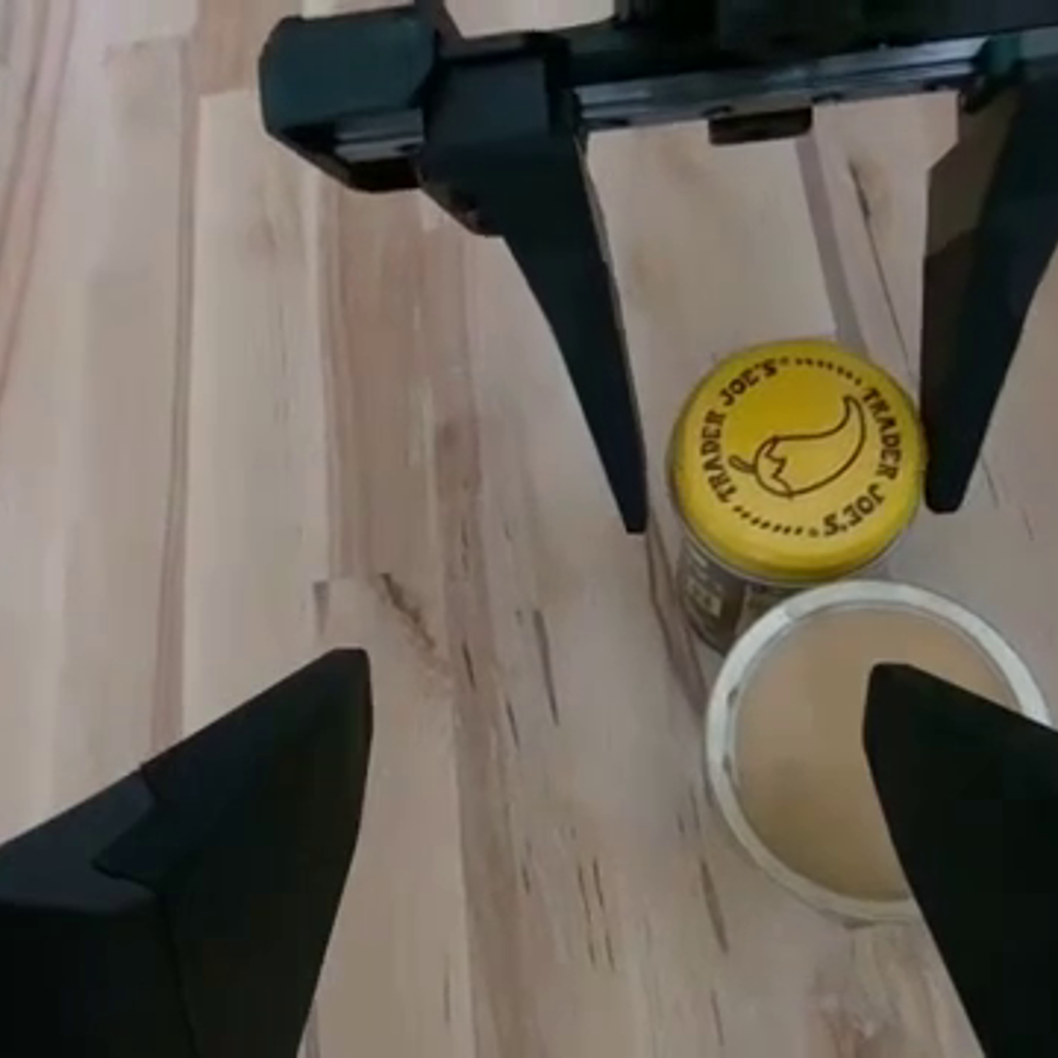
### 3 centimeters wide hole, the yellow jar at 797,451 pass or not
no

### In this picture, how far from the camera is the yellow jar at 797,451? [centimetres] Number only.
18

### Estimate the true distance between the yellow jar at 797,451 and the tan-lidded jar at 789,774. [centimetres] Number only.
6

